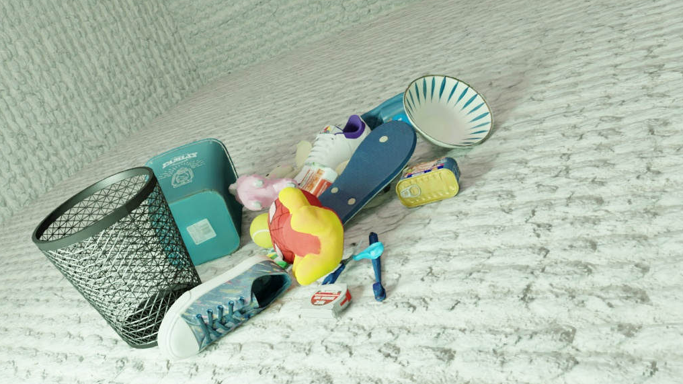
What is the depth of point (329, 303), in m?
0.864
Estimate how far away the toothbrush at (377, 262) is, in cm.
91.5
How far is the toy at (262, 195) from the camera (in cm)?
118.2
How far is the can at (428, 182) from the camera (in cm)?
103.3
